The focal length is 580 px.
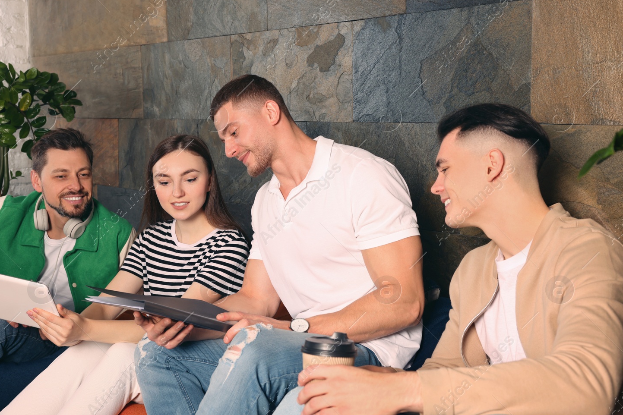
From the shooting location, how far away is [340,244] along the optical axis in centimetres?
167

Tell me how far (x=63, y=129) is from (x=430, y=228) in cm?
147

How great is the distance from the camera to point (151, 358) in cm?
163

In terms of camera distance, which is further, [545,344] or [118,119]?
[118,119]

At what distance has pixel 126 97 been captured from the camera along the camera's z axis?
11.1 ft

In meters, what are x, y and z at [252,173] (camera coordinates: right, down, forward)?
(-0.18, -0.11, 1.82)

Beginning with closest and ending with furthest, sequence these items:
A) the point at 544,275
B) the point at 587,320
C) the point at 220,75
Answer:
1. the point at 587,320
2. the point at 544,275
3. the point at 220,75

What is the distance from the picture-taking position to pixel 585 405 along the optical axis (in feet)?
3.05

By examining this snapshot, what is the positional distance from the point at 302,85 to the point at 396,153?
0.57 metres

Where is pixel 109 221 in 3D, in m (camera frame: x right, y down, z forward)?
(-0.78, 0.05, 2.25)

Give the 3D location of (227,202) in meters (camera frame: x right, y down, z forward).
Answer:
(-0.42, -0.03, 2.93)

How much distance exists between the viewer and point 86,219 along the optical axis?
223cm

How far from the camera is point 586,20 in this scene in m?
1.69

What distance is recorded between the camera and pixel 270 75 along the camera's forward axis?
2.65 m

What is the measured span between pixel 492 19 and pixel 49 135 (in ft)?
5.50

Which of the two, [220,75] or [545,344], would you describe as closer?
[545,344]

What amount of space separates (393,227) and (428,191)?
625mm

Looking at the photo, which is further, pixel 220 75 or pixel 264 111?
pixel 220 75

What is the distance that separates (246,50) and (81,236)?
116cm

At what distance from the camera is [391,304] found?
59.4 inches

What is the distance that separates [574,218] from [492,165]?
0.67 feet

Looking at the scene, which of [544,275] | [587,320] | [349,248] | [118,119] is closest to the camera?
[587,320]

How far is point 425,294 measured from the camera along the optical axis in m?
1.78
